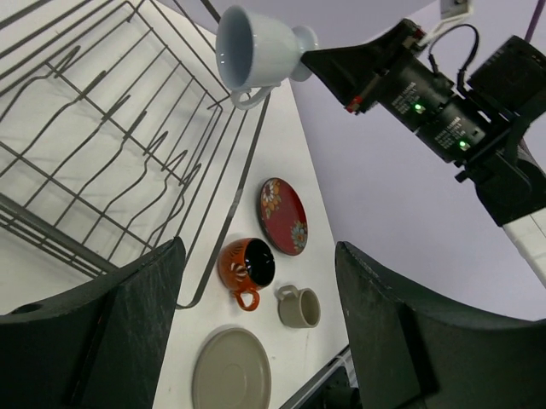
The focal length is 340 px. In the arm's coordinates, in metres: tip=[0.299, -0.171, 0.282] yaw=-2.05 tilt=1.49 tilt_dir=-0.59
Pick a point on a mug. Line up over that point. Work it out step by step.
Mug: pixel (260, 51)
Going straight down, the gripper lands at: (20, 321)
Error right in the image ~ 0.045 m
Error up in the image ~ 0.242 m
Image right, in the arm's axes = (cos(yaw), sin(yaw)) = (cos(-2.05), sin(-2.05)) = (-0.461, -0.887)
Image up, in the arm's axes = (-sin(yaw), cos(yaw)) = (0.887, -0.461)
Move = error right * image right + error up * image up = 0.045 * (-0.461, -0.887) + 0.242 * (0.887, -0.461) = (0.194, -0.151) m
Goal = tip + move = (0.299, -0.171) + (0.194, -0.151) = (0.493, -0.322) m
Length of the move = sqrt(0.194**2 + (-0.151)**2) = 0.246 m
Lined up already (within 0.02 m)? 0.246 >= 0.02, so no
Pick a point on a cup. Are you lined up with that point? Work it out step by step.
Cup: pixel (299, 304)
Going straight down, the gripper lands at: (20, 321)
Error right in the image ~ 0.369 m
Error up in the image ~ 0.093 m
Image right, in the arm's axes = (cos(yaw), sin(yaw)) = (cos(-2.05), sin(-2.05)) = (-0.461, -0.887)
Image up, in the arm's axes = (-sin(yaw), cos(yaw)) = (0.887, -0.461)
Move = error right * image right + error up * image up = 0.369 * (-0.461, -0.887) + 0.093 * (0.887, -0.461) = (-0.088, -0.370) m
Goal = tip + move = (0.299, -0.171) + (-0.088, -0.370) = (0.211, -0.541) m
Length of the move = sqrt((-0.088)**2 + (-0.370)**2) = 0.380 m
Lined up (within 0.02 m)? 0.380 >= 0.02, so no
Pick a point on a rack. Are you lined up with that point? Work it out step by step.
Rack: pixel (124, 132)
Going straight down, the gripper lands at: (20, 321)
Error right in the image ~ 0.028 m
Error up in the image ~ 0.242 m
Image right, in the arm's axes = (cos(yaw), sin(yaw)) = (cos(-2.05), sin(-2.05)) = (-0.461, -0.887)
Image up, in the arm's axes = (-sin(yaw), cos(yaw)) = (0.887, -0.461)
Move = error right * image right + error up * image up = 0.028 * (-0.461, -0.887) + 0.242 * (0.887, -0.461) = (0.202, -0.136) m
Goal = tip + move = (0.299, -0.171) + (0.202, -0.136) = (0.501, -0.307) m
Length of the move = sqrt(0.202**2 + (-0.136)**2) = 0.244 m
Lined up (within 0.02 m)? 0.244 >= 0.02, so no
